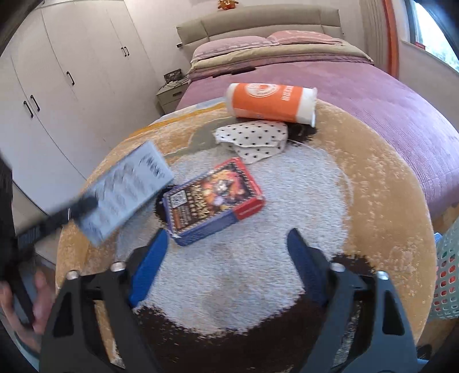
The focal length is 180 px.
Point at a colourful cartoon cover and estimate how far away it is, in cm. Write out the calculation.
Location: (213, 197)
Edges: (166, 224), (254, 180)
Size in pixels = sqrt((254 - 166)^2 + (224 - 180)^2) = 98 px
Real size ≈ 10.1 cm
Distance from the camera = focal length * real size / size in pixels = 180 * 10.1 / 98 = 18.6 cm
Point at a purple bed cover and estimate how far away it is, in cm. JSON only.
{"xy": [358, 83], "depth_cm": 68.3}
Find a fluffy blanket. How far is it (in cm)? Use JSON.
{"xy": [373, 186], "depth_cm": 14.3}
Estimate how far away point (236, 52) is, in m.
1.122
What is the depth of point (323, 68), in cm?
90.6
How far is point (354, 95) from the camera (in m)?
0.602
